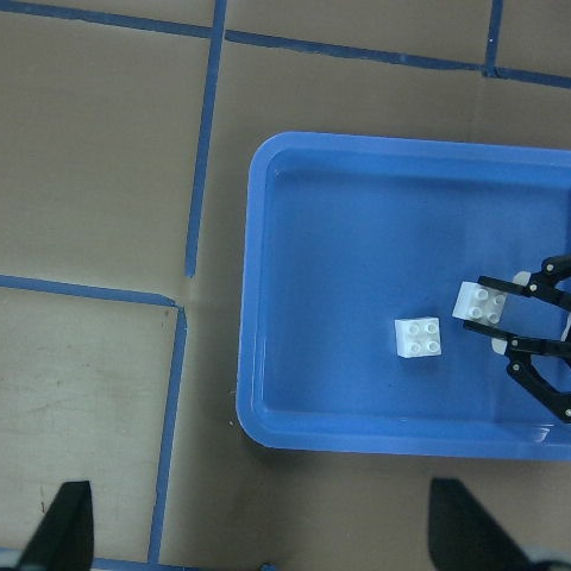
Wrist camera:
Input: Any idea how wide the white block at pixel [416, 336] is? Round it.
Output: Looks like 4 cm.
Input: Guess how far the white block at pixel [416, 336] is from the lens. Round it.
Output: Its depth is about 47 cm.
